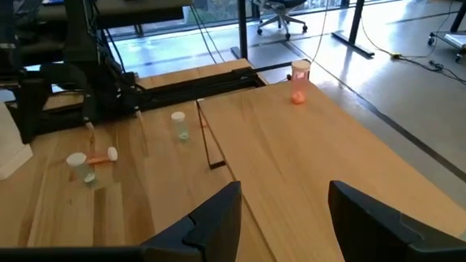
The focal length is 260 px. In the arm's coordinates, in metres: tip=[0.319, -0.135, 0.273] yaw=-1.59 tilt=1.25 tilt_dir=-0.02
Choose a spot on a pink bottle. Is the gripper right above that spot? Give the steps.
Pink bottle: pixel (300, 65)
Where the gripper would land: below the image
Error right in the image ≈ 0.039 m
Error up in the image ≈ 0.292 m
Image right, in the arm's axes = (cos(yaw), sin(yaw)) = (cos(-1.59), sin(-1.59)) = (-0.019, -1.000)
Image up, in the arm's axes = (-sin(yaw), cos(yaw)) = (1.000, -0.019)
Move = error right × image right + error up × image up = 0.039 × (-0.019, -1.000) + 0.292 × (1.000, -0.019) = (0.291, -0.045) m
Goal = tip + move = (0.319, -0.135) + (0.291, -0.045) = (0.610, -0.180) m
Distance to move = √(0.291² + (-0.045)²) = 0.294 m
Lined up (within 0.02 m)? 0.294 ≥ 0.02, so no
